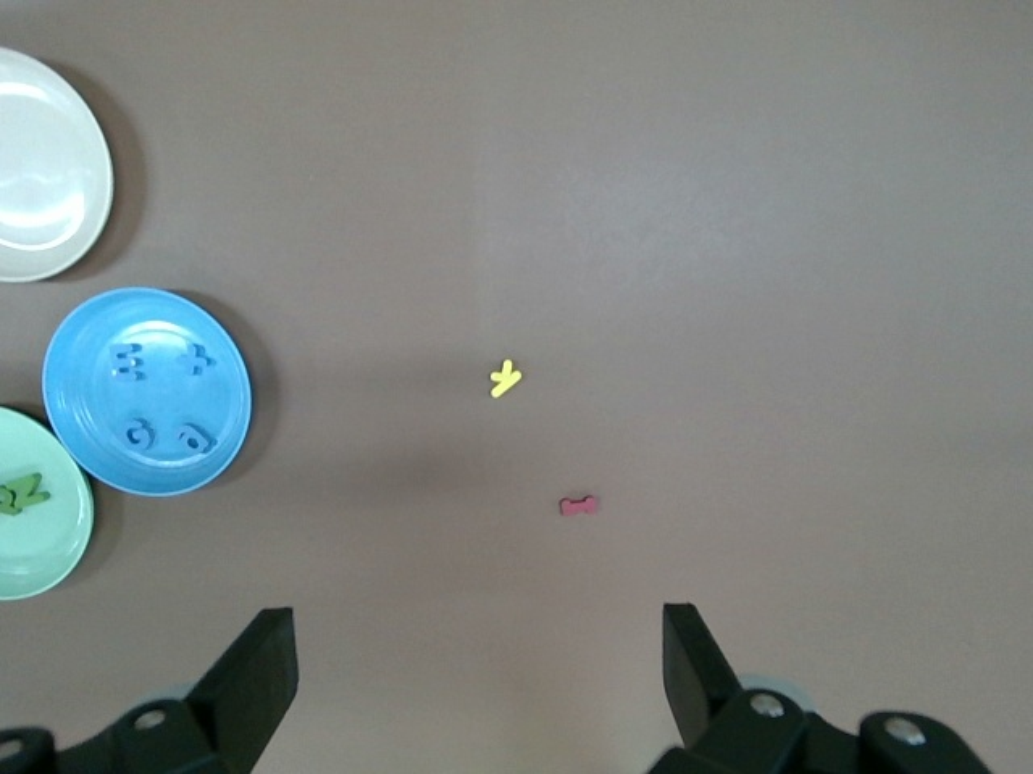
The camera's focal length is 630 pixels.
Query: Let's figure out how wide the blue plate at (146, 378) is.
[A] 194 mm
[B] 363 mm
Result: A
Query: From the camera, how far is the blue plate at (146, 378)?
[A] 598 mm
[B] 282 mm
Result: A
